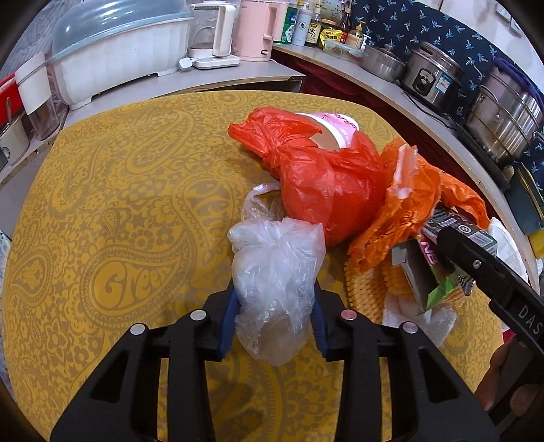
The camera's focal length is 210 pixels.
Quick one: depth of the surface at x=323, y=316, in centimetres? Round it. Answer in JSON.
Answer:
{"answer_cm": 8}
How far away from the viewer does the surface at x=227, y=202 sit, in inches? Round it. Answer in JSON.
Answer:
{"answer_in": 7}
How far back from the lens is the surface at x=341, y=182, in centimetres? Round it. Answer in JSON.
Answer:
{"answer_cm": 13}
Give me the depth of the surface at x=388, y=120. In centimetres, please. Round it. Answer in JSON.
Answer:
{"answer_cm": 50}
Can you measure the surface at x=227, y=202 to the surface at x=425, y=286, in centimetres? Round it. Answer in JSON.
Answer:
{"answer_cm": 17}
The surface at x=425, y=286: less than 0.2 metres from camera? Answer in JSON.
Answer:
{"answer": true}
